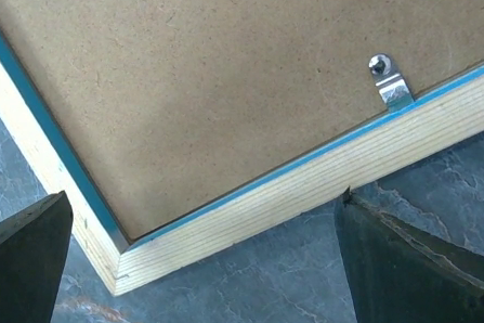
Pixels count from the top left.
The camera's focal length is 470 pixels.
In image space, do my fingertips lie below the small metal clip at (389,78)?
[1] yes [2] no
1
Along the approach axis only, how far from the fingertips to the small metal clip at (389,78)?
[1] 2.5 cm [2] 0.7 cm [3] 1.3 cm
1
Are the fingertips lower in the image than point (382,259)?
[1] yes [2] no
2
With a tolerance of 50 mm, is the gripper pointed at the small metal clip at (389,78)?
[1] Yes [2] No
2
